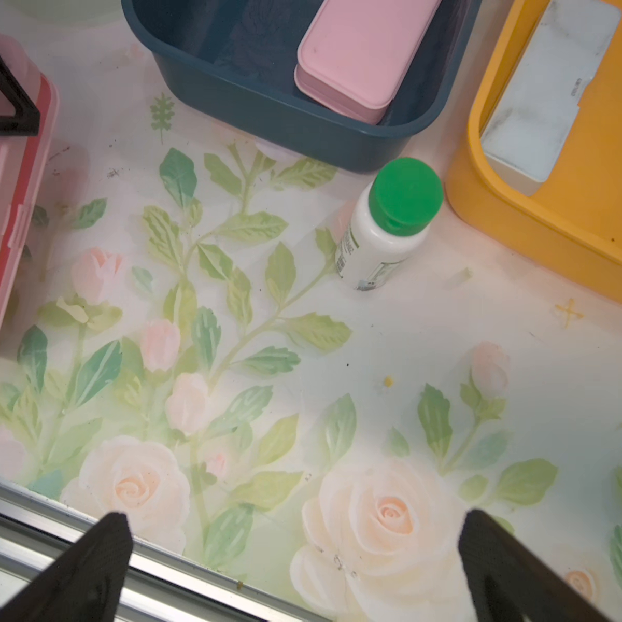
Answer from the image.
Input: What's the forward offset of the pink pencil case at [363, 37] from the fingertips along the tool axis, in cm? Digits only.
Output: 30.6
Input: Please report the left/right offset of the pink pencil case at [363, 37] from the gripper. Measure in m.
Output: right: 0.056
